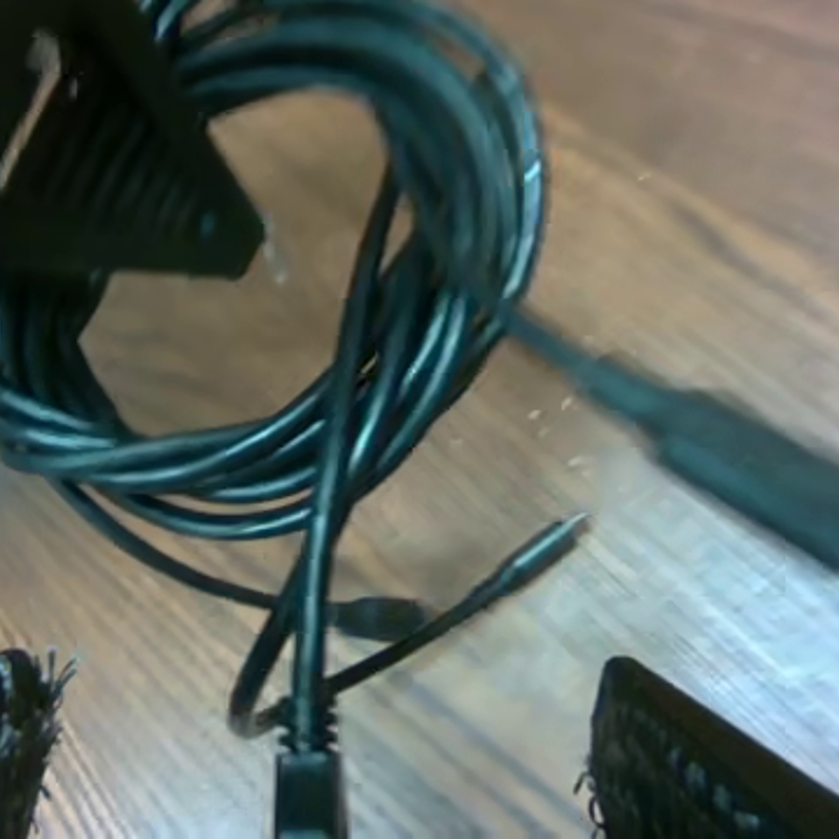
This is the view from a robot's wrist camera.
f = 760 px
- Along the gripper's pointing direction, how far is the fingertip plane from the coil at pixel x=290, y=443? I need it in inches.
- 1.4 inches
